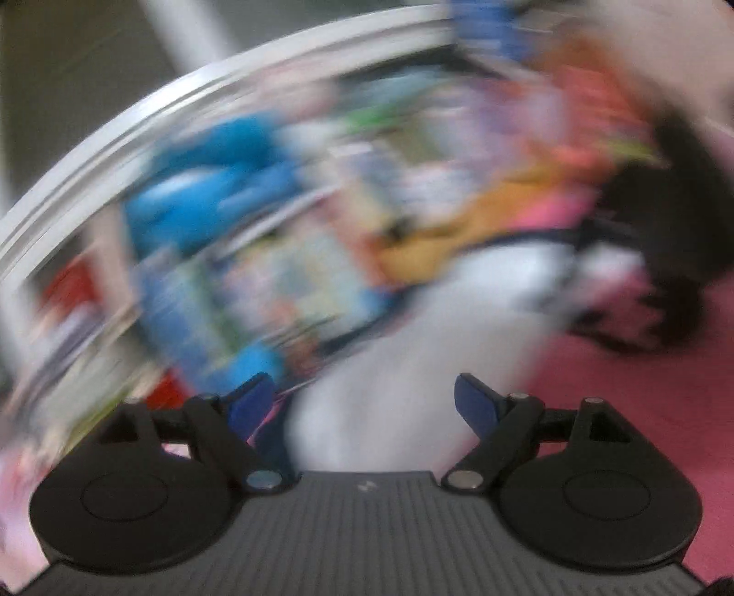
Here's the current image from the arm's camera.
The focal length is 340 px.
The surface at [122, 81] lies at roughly 0.55m from the camera.
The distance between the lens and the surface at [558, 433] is 0.08m.
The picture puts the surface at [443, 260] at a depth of 0.57m.
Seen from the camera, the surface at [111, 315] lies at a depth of 0.40m.
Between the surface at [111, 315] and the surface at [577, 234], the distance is 0.56m.
